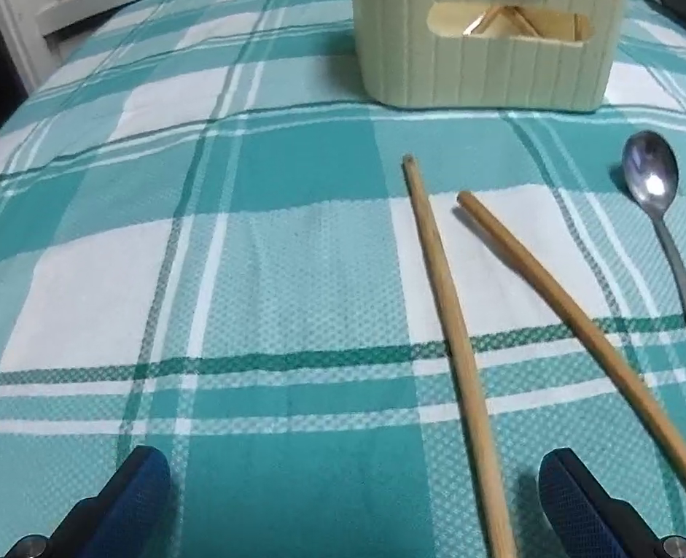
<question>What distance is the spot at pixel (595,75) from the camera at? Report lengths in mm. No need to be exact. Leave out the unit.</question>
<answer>222</answer>
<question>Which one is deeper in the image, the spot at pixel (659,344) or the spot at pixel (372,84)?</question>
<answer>spot at pixel (372,84)</answer>
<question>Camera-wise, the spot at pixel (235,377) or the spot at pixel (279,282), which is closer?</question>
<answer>spot at pixel (235,377)</answer>
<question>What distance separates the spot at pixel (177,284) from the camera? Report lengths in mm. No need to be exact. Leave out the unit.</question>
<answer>173</answer>
